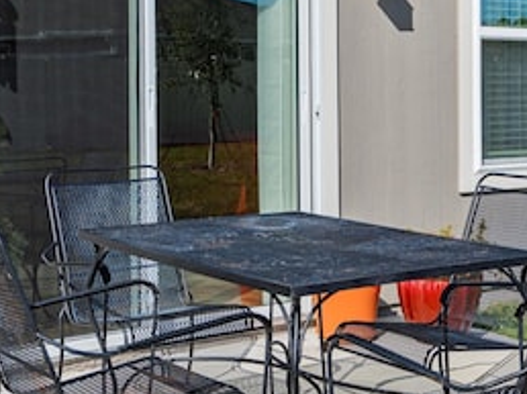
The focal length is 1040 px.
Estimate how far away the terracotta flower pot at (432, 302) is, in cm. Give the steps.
Endpoints: (398, 302), (480, 297)
Actual size ≈ 38.2 cm
Apparent size = √((480 − 398)² + (302 − 297)²) = 82 px
Distance from the camera = focal length × actual size / apparent size = 1040 × 38.2 / 82 = 484.5 cm
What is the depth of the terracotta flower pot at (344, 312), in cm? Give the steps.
Endpoints: (316, 319), (379, 301)
Actual size ≈ 29.9 cm
Apparent size = √((379 − 316)² + (319 − 301)²) = 66 px
Distance from the camera = focal length × actual size / apparent size = 1040 × 29.9 / 66 = 471.2 cm
